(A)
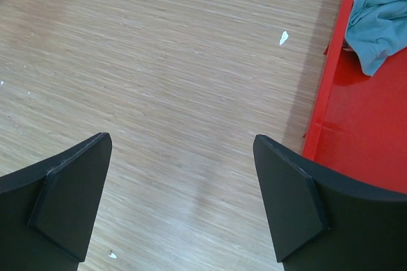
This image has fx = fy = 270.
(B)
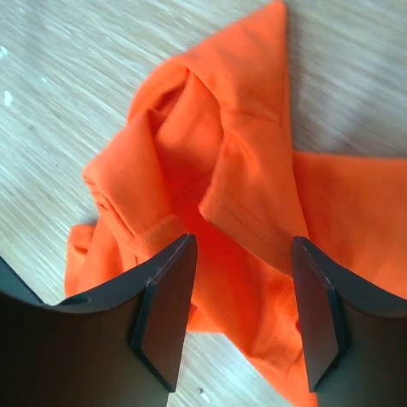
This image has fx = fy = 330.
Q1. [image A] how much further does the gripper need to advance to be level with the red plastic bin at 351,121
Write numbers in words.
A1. Sixteen centimetres.

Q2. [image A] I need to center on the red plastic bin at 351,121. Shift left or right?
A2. Right.

